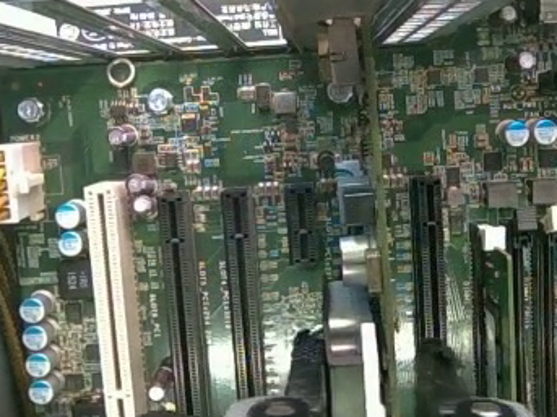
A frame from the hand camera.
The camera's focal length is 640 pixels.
1. Along the viewing direction, how far away is the point at <403, 185>? Measure in centimetres. Format: JSON
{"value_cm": 20.9}
2. Taking depth into account, what's the distance between the point at <33, 90> and the point at <369, 137>? Measure in centimetres. Format: JSON
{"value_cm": 11.0}
3. Please report the distance between the lens and the point at <109, 111>. Measure in centimetres. Format: JSON
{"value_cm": 21.2}
